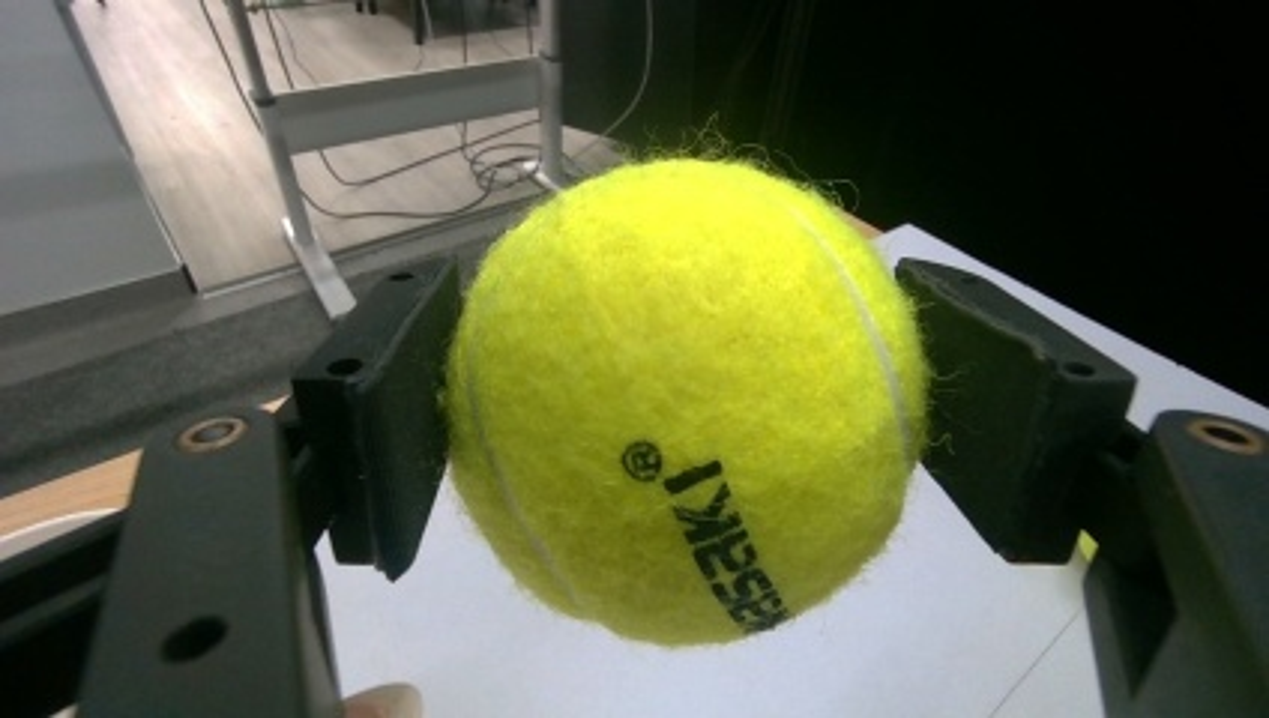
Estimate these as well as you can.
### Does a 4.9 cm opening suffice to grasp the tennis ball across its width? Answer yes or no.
No

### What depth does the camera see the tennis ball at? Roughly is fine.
8 cm

